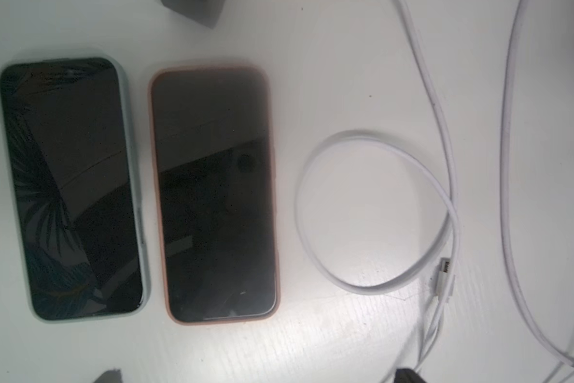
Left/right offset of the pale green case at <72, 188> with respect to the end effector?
From here, 110 millimeters to the left.
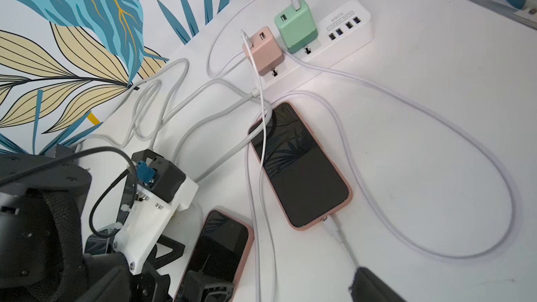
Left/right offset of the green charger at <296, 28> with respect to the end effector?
From here, 68 millimeters to the right.
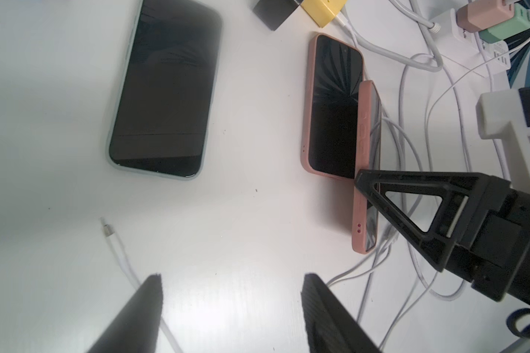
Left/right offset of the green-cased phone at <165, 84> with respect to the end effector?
From here, 53 millimeters to the left.
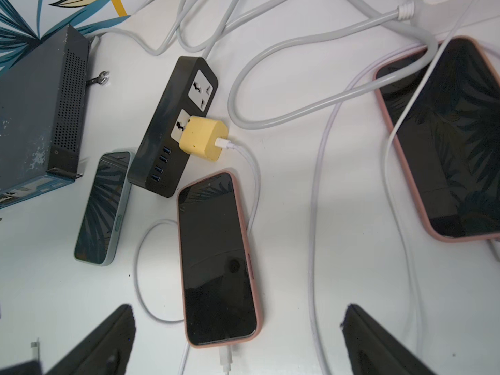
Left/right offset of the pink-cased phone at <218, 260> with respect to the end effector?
From here, 20 millimeters to the left.
